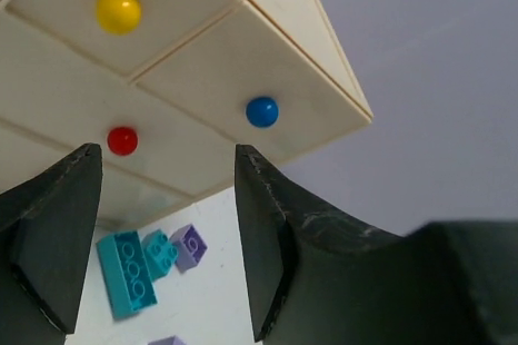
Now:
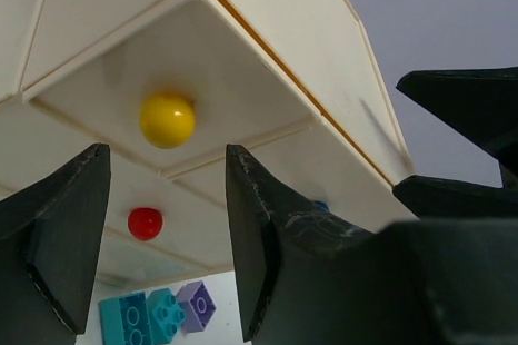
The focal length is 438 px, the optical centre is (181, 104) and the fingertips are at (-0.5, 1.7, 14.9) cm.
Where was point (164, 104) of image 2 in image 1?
out of view
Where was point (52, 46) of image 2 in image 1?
out of view
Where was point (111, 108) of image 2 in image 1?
[73, 11]
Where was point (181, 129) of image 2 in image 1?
[130, 17]
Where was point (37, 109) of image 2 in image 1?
[12, 16]
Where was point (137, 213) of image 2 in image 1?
[114, 132]
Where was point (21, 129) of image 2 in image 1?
[2, 43]
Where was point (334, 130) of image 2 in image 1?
[256, 13]
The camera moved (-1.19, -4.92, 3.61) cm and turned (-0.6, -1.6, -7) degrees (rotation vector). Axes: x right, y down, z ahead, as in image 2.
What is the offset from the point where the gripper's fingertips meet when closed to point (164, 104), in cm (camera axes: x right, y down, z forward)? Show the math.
Match in image 1: out of view, so can't triangulate
Depth by eye ~ 14.6 cm
Right of the camera = (x - centre x) * depth / focal length = (164 - 181) * 14.6 / 438 = -0.6 cm
Down from the camera = (y - centre y) * depth / focal length = (104 - 104) * 14.6 / 438 = 0.0 cm
Offset = (right, down, depth) - fingertips = (-0.6, 0.0, 14.6) - (-0.5, 1.7, 14.9) = (-0.1, -1.7, -0.3) cm
Between the fingers? maybe
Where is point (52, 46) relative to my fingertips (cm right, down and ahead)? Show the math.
Match in image 1: out of view, so can't triangulate
Depth by eye ~ 15.1 cm
Right of the camera = (x - centre x) * depth / focal length = (52 - 181) * 15.1 / 438 = -4.4 cm
Down from the camera = (y - centre y) * depth / focal length = (46 - 104) * 15.1 / 438 = -2.0 cm
Offset = (right, down, depth) - fingertips = (-4.4, -2.0, 15.1) - (-0.5, 1.7, 14.9) = (-3.9, -3.7, 0.2) cm
Between the fingers? no
